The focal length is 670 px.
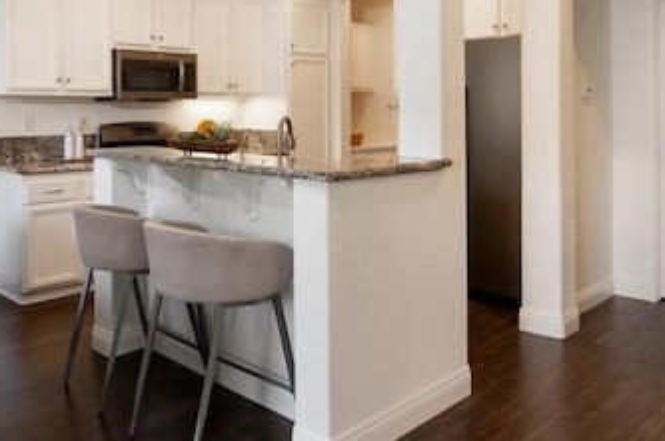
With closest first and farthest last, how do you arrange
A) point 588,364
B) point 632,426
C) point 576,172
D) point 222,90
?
point 632,426 → point 588,364 → point 576,172 → point 222,90

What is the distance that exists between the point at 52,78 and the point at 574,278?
3.59 meters

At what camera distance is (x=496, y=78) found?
424 centimetres

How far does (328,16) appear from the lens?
20.2ft

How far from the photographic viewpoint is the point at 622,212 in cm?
469

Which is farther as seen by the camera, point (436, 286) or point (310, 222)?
point (436, 286)

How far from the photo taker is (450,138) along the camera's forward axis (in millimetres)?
2845

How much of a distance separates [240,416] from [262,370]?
211 mm

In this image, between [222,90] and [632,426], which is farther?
[222,90]

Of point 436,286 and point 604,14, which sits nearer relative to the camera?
point 436,286

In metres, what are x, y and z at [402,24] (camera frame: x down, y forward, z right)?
(-0.85, 2.87, 0.30)

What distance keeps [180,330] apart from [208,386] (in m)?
1.02

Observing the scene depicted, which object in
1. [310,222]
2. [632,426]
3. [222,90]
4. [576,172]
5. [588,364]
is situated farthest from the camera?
[222,90]

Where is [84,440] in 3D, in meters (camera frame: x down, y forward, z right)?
(0.83, 2.57, -0.94)

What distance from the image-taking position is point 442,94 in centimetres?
278

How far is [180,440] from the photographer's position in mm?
2589

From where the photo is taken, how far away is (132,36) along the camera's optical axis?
4.90m

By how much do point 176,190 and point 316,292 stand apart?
3.84ft

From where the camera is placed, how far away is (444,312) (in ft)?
9.61

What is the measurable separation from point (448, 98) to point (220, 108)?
3.62 meters

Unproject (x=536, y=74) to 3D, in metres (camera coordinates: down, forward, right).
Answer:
(-0.83, 3.82, 1.14)

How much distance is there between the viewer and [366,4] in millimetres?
6927

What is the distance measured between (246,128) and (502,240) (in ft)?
9.22
